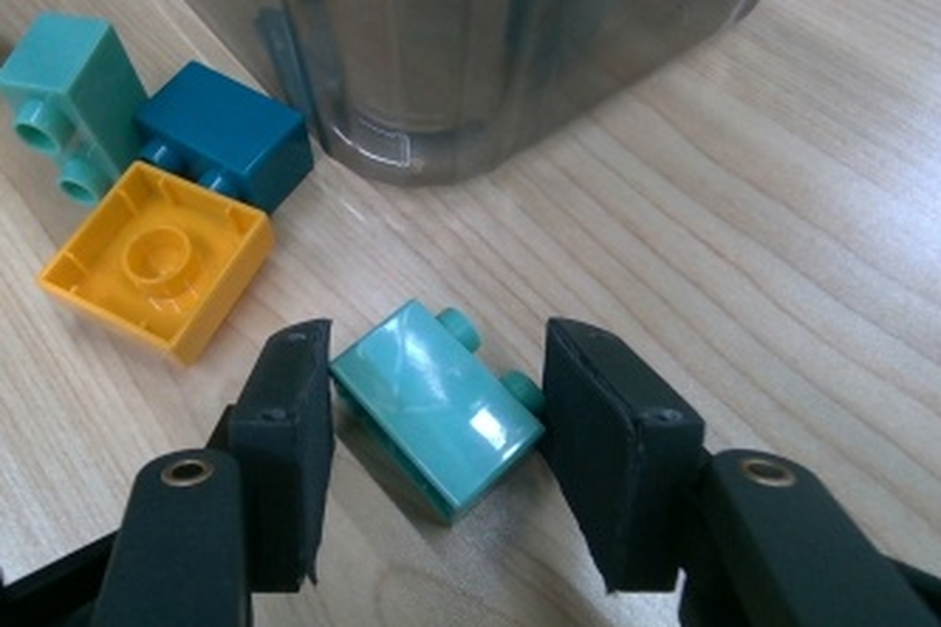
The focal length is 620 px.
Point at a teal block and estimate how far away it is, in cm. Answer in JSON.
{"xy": [66, 83], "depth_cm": 10.9}
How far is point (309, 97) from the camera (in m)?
0.115
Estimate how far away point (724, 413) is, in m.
0.110
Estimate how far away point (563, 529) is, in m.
0.102
